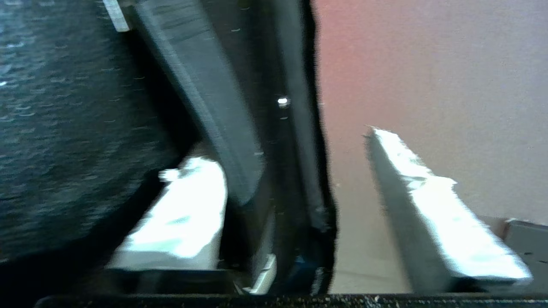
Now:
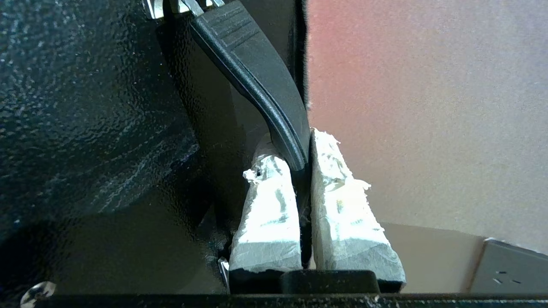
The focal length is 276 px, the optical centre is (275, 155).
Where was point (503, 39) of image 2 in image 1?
out of view
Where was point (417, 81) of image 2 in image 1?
[520, 38]
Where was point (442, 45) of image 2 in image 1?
out of view
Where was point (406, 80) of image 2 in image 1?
[505, 37]
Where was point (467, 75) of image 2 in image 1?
out of view
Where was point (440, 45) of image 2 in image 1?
out of view
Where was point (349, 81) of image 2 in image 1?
[429, 41]
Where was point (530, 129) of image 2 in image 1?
out of view
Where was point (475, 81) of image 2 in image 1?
out of view
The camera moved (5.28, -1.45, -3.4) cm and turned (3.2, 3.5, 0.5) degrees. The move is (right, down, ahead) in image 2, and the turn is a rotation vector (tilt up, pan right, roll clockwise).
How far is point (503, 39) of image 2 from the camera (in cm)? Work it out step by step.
In image 1: out of view, so can't triangulate
Depth by eye ≈ 26.7 cm
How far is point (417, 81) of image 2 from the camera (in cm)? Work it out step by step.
In image 1: (520, 38)
Lens distortion: small
Without the rotation = (520, 38) rotated by (-3.2, -3.5, -0.5) degrees = (486, 59)
Shift in x = 486 − 417 = 69 px
Pixels from centre = 486 − 275 = 211 px
Depth = (focal length × move right − pixels from centre × move ahead) ÷ shift = (276 × 5.28 − 211 × (-3.4)) ÷ 69 = (1457.28 − (-717.4)) ÷ 69 = 2174.68 ÷ 69 = 31.5 cm
